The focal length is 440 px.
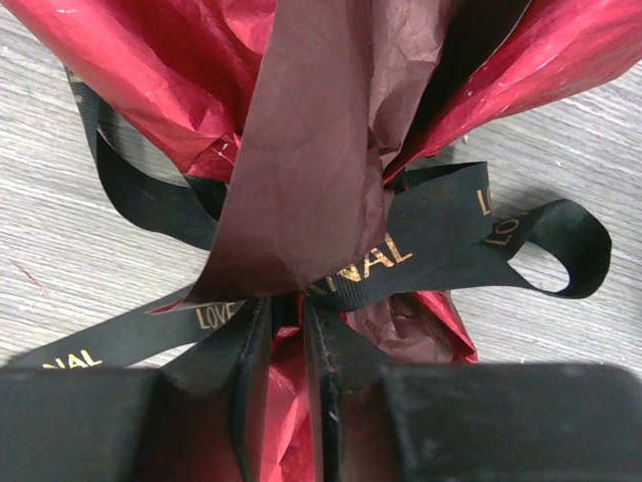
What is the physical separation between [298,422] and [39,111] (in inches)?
5.89

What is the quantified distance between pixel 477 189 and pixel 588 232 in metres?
0.055

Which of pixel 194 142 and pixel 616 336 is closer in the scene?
pixel 194 142

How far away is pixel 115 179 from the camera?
160mm

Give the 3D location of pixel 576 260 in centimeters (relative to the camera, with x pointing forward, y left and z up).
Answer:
(19.3, -11.0, -0.8)

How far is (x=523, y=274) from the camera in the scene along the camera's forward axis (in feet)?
0.691

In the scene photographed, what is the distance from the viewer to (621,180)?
0.201 meters

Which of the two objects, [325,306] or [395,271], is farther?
[395,271]

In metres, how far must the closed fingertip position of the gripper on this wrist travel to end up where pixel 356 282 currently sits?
0.025

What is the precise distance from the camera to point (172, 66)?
113mm

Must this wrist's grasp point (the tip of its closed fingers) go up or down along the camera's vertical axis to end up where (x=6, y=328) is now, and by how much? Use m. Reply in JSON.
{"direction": "down", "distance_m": 0.020}

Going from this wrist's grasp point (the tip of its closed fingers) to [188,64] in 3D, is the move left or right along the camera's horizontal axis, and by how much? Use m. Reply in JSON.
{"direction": "left", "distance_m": 0.024}

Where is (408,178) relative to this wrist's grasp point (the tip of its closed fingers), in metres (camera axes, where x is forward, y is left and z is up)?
(0.028, -0.047, 0.045)

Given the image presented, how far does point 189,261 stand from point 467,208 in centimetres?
11.7

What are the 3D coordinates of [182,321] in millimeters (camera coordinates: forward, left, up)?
(192, 63, -37)

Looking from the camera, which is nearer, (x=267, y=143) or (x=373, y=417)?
(x=373, y=417)

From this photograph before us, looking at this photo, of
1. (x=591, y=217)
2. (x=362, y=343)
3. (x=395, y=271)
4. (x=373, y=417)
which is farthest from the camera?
(x=591, y=217)

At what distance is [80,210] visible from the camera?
0.172m

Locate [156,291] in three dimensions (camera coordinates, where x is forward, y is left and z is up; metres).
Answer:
(0.189, 0.073, -0.023)

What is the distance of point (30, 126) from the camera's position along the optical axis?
15.9 centimetres

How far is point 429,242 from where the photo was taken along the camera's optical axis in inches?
6.58

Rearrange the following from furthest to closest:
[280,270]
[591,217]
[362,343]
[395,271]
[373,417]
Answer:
[591,217] → [395,271] → [280,270] → [362,343] → [373,417]

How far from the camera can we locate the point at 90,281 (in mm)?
183

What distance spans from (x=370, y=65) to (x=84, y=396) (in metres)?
0.111

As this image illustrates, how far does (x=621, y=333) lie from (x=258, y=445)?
215 mm

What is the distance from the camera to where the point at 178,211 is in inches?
6.70

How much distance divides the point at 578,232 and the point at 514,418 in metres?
0.183
